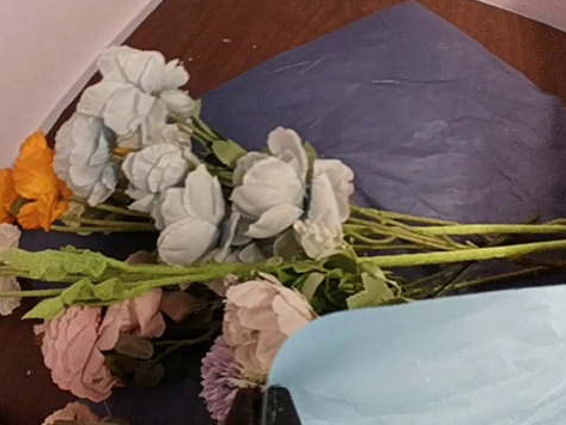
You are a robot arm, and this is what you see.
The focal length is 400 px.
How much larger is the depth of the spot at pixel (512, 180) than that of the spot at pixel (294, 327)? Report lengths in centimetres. Close to 16.0 centimetres.
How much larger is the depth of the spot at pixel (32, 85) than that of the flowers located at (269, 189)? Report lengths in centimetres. Close to 15.8 centimetres.
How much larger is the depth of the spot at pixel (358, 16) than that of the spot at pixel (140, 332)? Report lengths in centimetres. Close to 22.6 centimetres.
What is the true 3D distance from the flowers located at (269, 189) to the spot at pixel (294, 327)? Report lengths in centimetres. They're about 7.3 centimetres apart.
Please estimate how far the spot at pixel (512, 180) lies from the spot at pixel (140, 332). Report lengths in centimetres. About 32.7 centimetres.
